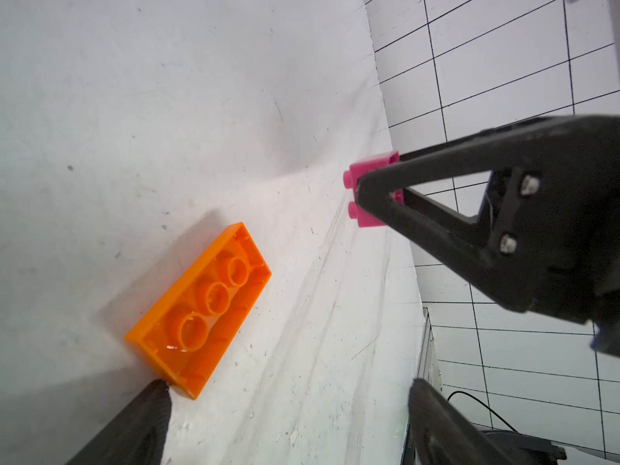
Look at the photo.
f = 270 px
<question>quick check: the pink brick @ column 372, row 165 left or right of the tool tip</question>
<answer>right</answer>
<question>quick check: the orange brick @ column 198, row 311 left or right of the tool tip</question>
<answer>left</answer>
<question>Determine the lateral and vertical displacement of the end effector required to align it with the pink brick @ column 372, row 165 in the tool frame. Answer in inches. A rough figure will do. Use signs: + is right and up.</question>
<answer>[2, 2]</answer>
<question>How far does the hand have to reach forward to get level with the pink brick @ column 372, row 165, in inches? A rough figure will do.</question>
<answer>3</answer>
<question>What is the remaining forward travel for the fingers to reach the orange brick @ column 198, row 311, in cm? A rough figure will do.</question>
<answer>2</answer>
